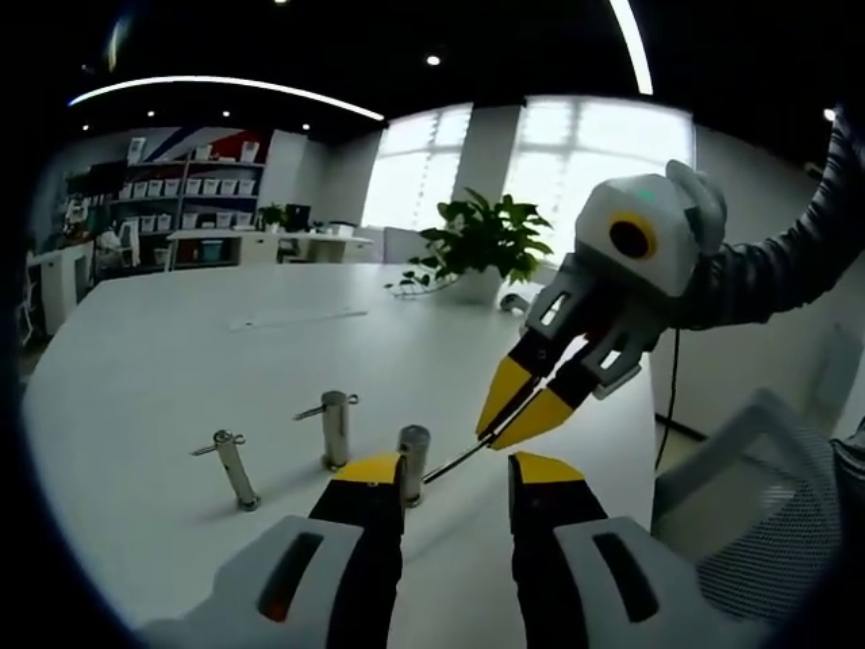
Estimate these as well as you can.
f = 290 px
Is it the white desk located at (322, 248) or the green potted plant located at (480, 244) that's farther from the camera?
white desk
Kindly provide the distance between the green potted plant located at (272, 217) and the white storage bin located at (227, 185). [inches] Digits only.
79.7
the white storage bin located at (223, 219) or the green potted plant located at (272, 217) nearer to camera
green potted plant
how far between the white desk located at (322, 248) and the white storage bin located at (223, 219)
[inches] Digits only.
84.0
